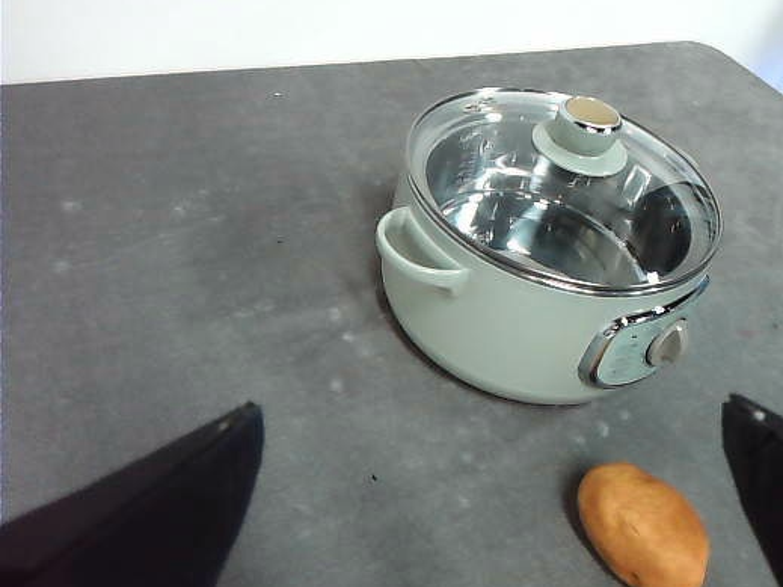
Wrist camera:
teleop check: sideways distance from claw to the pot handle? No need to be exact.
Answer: My estimate is 3 centimeters left.
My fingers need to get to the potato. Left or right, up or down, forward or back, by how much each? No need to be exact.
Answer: Move 9 centimeters right, 21 centimeters down and 22 centimeters forward.
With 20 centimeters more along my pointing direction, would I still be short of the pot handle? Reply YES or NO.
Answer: YES.
